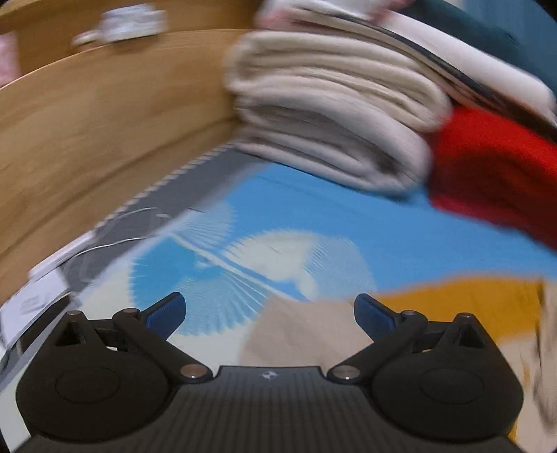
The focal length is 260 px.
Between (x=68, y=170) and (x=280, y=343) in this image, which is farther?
(x=68, y=170)

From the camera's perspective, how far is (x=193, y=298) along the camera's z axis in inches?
16.39

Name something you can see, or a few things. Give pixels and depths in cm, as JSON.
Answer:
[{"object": "wooden headboard", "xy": [87, 139], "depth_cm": 46.4}]

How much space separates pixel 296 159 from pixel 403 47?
44.2cm

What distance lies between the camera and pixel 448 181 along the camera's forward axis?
52.2cm

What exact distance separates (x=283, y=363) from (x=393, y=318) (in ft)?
0.839

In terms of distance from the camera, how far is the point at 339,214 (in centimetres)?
56.8

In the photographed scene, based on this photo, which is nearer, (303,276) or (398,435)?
(398,435)

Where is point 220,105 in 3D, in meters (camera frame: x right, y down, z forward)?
(-0.169, -0.416, 0.772)

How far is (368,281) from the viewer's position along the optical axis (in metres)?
0.426

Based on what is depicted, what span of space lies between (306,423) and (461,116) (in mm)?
718

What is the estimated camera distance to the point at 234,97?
799 mm

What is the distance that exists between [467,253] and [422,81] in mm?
415

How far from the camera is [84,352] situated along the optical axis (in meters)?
0.055

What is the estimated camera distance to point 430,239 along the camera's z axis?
491mm

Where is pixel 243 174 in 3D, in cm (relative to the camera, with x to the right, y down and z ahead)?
(-8.3, -16.5, 72.7)

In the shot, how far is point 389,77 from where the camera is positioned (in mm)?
506

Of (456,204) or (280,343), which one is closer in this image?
(280,343)
